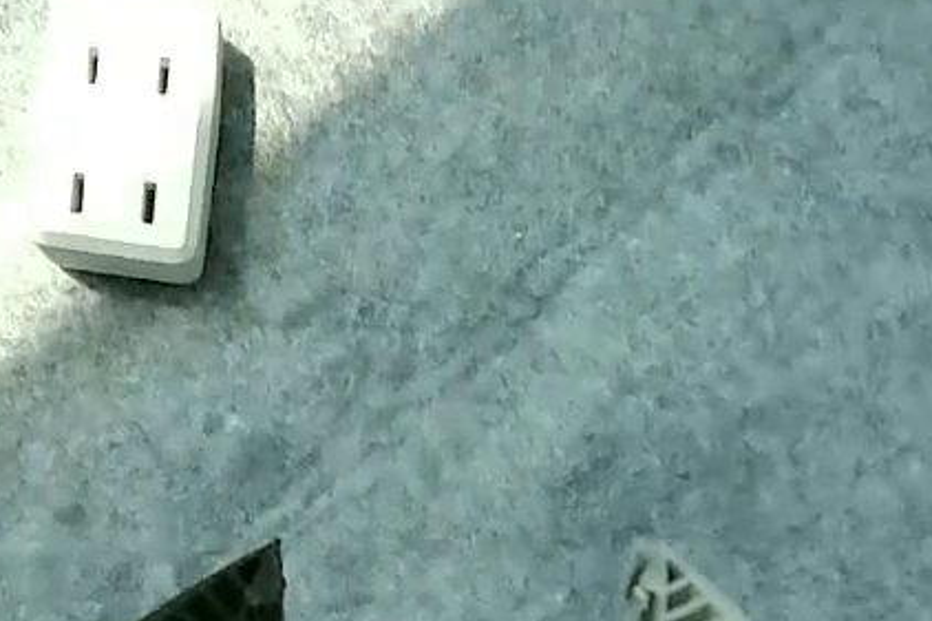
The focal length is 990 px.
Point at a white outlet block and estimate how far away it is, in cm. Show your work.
Pixel: (131, 122)
Edge pixels: (35, 108), (216, 119)
Apparent size = √((216 − 35)² + (119 − 108)²) = 181 px
Physical size ≈ 3.0 cm
Depth = focal length × physical size ÷ apparent size = 990 × 3.0 ÷ 181 = 16.4 cm
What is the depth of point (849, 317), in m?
0.189
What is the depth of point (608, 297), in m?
0.189
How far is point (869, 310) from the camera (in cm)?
19.0
